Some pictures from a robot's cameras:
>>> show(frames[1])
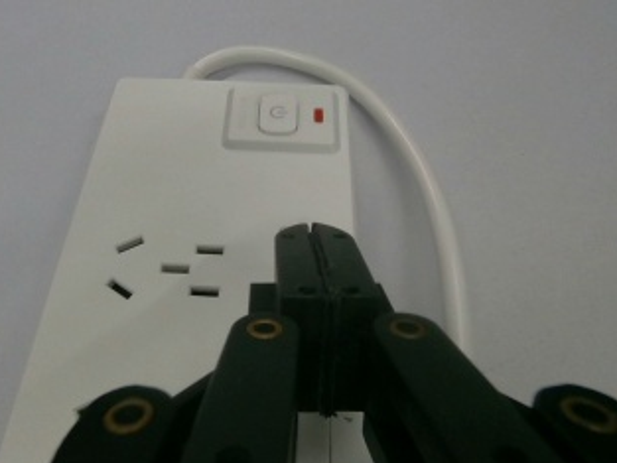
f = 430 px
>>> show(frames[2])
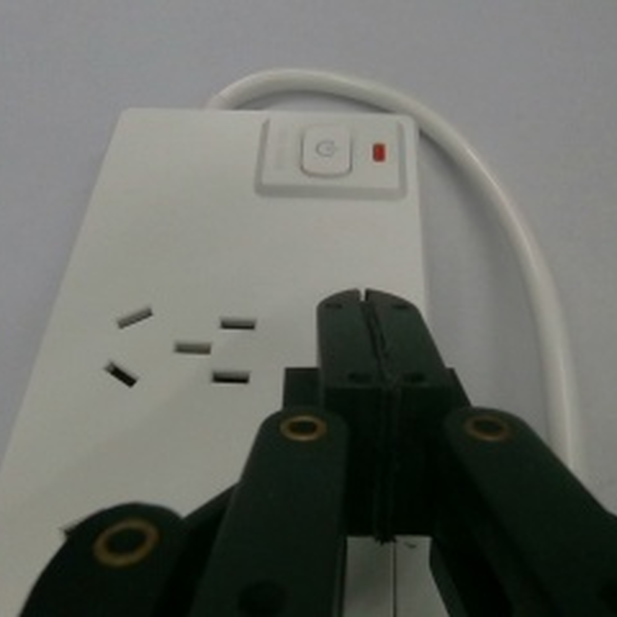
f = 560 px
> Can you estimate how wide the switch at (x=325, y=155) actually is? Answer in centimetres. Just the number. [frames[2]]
1.2
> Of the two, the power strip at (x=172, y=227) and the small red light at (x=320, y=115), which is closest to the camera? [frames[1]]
power strip
